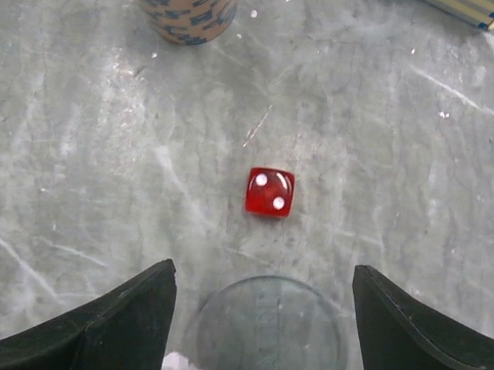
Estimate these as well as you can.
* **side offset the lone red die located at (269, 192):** 2 millimetres right
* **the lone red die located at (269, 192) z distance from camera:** 167 millimetres
